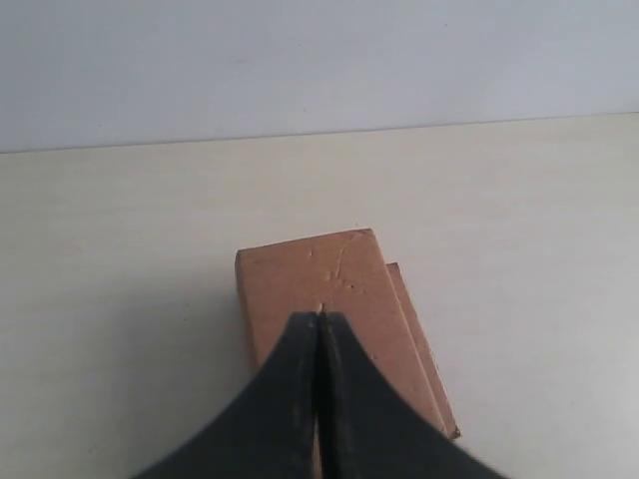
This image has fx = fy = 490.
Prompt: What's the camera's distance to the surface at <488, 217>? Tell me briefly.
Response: About 24.7 in.

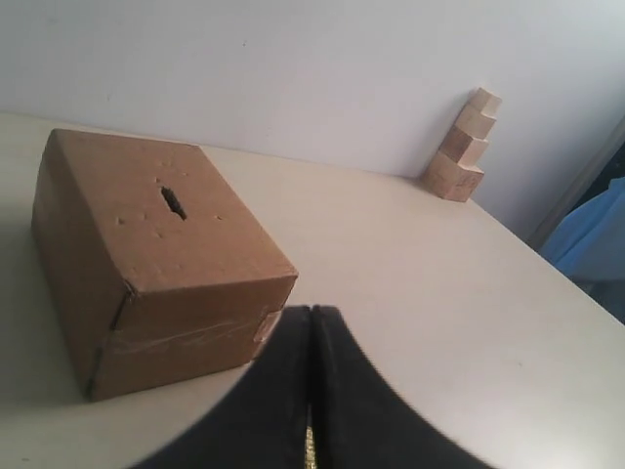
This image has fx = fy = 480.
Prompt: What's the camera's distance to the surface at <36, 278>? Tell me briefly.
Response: About 15.4 in.

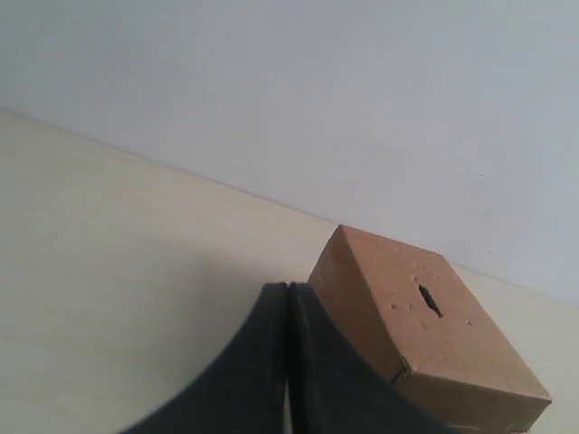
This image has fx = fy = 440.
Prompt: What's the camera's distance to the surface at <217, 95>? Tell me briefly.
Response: About 24.9 in.

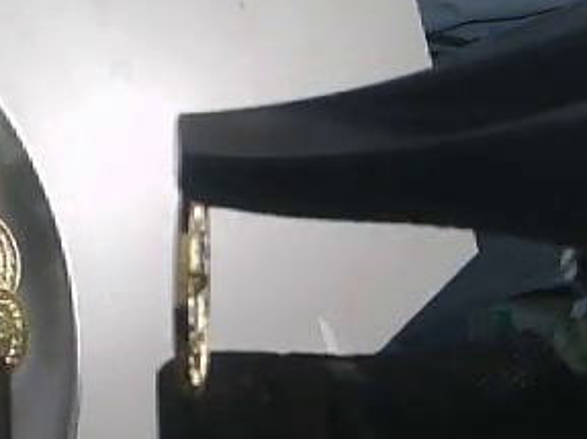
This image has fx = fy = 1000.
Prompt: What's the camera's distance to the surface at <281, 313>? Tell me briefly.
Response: About 21.3 in.

